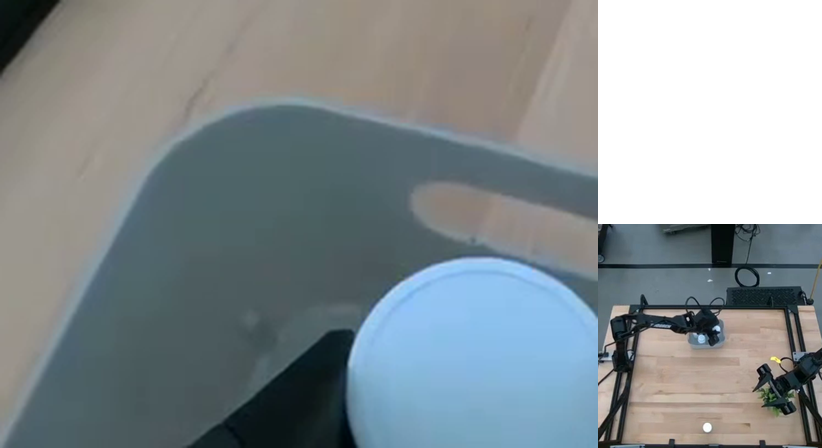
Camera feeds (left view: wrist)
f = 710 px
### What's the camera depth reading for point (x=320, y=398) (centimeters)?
Approx. 8.1 cm.

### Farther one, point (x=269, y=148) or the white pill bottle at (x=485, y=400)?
Point (x=269, y=148).

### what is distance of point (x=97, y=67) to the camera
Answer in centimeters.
Approx. 23.1 cm.

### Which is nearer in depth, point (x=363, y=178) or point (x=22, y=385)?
Point (x=363, y=178).

